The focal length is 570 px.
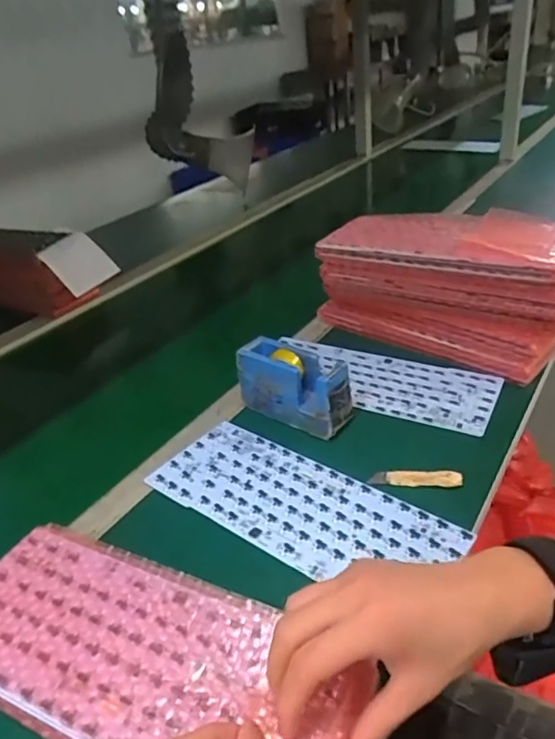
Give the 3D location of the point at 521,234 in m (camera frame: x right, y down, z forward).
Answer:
(0.288, -0.159, 0.668)

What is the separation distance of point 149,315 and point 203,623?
3.774ft

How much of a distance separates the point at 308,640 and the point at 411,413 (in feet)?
1.180

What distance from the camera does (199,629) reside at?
416 millimetres

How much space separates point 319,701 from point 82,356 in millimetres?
811

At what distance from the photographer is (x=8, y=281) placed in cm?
96.0

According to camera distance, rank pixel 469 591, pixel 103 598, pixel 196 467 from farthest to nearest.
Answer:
pixel 196 467 → pixel 103 598 → pixel 469 591

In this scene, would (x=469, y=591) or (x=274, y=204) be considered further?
(x=274, y=204)

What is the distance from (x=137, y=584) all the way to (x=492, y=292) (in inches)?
19.26

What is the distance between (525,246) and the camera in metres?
0.651

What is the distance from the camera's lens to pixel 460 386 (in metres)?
0.686

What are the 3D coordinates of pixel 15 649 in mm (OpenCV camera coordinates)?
(-190, 203, 417)

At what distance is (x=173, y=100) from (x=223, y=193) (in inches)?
10.80

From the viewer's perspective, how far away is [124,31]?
1902mm

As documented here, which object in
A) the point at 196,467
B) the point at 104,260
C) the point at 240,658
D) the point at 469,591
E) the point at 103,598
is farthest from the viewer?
the point at 104,260

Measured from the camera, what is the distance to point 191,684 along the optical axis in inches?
15.04

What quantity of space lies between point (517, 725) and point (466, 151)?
67.20 inches

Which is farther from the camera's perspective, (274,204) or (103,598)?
(274,204)

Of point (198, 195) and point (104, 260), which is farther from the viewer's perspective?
point (198, 195)

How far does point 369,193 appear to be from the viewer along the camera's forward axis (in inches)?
80.75

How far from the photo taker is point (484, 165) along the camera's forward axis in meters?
1.896

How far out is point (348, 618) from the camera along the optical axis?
0.336m

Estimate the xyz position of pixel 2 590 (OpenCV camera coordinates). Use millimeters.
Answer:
(-220, 177, 462)
